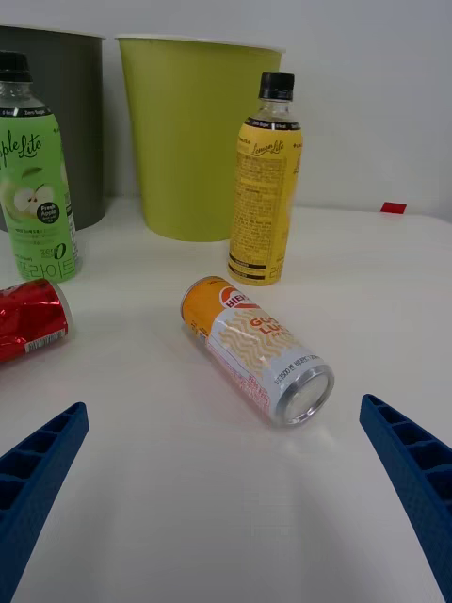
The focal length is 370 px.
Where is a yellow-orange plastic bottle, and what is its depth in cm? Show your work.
Position in the image: (266, 184)
Opposite edges: (256, 286), (277, 72)
Size in pixels = √((277 − 256)² + (286 − 72)²) = 215 px
Physical size ≈ 20.6 cm
Distance from the camera = focal length × physical size / size in pixels = 370 × 20.6 / 215 = 35.5 cm
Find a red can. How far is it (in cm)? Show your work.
Position in the image: (28, 320)
Opposite edges: (21, 284), (36, 349)
Size in pixels = √((36 − 21)² + (349 − 284)²) = 67 px
Physical size ≈ 5.3 cm
Distance from the camera = focal length × physical size / size in pixels = 370 × 5.3 / 67 = 29.3 cm
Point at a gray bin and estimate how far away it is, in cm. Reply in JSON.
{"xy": [66, 122], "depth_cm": 43.6}
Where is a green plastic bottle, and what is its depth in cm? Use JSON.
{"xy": [36, 193], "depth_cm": 33.8}
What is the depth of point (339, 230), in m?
0.58
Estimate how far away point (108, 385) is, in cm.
27.8
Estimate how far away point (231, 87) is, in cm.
40.6
